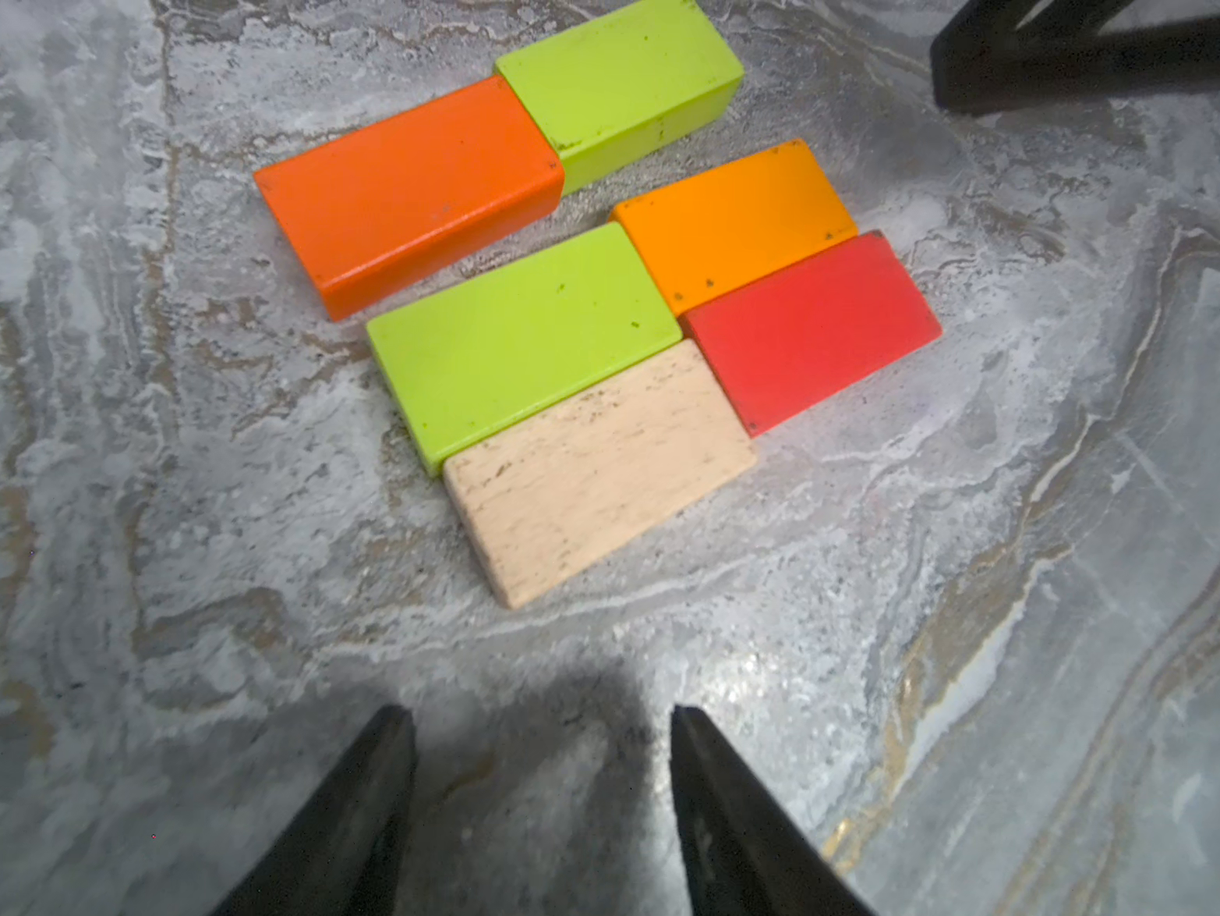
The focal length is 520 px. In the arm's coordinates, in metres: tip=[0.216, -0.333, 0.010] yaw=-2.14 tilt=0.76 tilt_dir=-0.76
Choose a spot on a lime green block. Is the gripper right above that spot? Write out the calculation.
Lime green block: pixel (485, 353)
Spot straight below the gripper: (542, 735)
Gap right in the image ~ -0.013 m
Gap up in the image ~ 0.065 m
Image right, in the arm's axes = (cos(yaw), sin(yaw)) = (cos(-2.14), sin(-2.14)) = (-0.539, -0.842)
Image up, in the arm's axes = (-sin(yaw), cos(yaw)) = (0.842, -0.539)
Move = gap right * image right + gap up * image up = -0.013 * (-0.539, -0.842) + 0.065 * (0.842, -0.539) = (0.062, -0.024) m
Goal = tip + move = (0.216, -0.333) + (0.062, -0.024) = (0.278, -0.357) m
Length of the move = sqrt(0.062**2 + (-0.024)**2) = 0.066 m
Lined up (within 0.02 m)? 0.066 >= 0.02, so no
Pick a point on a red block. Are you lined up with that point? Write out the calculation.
Red block: pixel (828, 320)
Spot straight below the gripper: (542, 735)
Gap right in the image ~ 0.061 m
Gap up in the image ~ 0.078 m
Image right, in the arm's axes = (cos(yaw), sin(yaw)) = (cos(-2.14), sin(-2.14)) = (-0.539, -0.842)
Image up, in the arm's axes = (-sin(yaw), cos(yaw)) = (0.842, -0.539)
Move = gap right * image right + gap up * image up = 0.061 * (-0.539, -0.842) + 0.078 * (0.842, -0.539) = (0.033, -0.093) m
Goal = tip + move = (0.216, -0.333) + (0.033, -0.093) = (0.249, -0.426) m
Length of the move = sqrt(0.033**2 + (-0.093)**2) = 0.099 m
Lined up (within 0.02 m)? 0.099 >= 0.02, so no
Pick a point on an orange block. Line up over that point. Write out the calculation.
Orange block: pixel (401, 197)
Spot straight below the gripper: (542, 735)
Gap right in the image ~ -0.030 m
Gap up in the image ~ 0.096 m
Image right, in the arm's axes = (cos(yaw), sin(yaw)) = (cos(-2.14), sin(-2.14)) = (-0.539, -0.842)
Image up, in the arm's axes = (-sin(yaw), cos(yaw)) = (0.842, -0.539)
Move = gap right * image right + gap up * image up = -0.030 * (-0.539, -0.842) + 0.096 * (0.842, -0.539) = (0.097, -0.026) m
Goal = tip + move = (0.216, -0.333) + (0.097, -0.026) = (0.313, -0.359) m
Length of the move = sqrt(0.097**2 + (-0.026)**2) = 0.100 m
Already lined up (within 0.02 m)? 0.100 >= 0.02, so no
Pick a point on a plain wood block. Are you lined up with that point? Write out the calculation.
Plain wood block: pixel (583, 476)
Spot straight below the gripper: (542, 735)
Gap right in the image ~ 0.005 m
Gap up in the image ~ 0.044 m
Image right, in the arm's axes = (cos(yaw), sin(yaw)) = (cos(-2.14), sin(-2.14)) = (-0.539, -0.842)
Image up, in the arm's axes = (-sin(yaw), cos(yaw)) = (0.842, -0.539)
Move = gap right * image right + gap up * image up = 0.005 * (-0.539, -0.842) + 0.044 * (0.842, -0.539) = (0.034, -0.028) m
Goal = tip + move = (0.216, -0.333) + (0.034, -0.028) = (0.250, -0.361) m
Length of the move = sqrt(0.034**2 + (-0.028)**2) = 0.044 m
Lined up (within 0.02 m)? 0.044 >= 0.02, so no
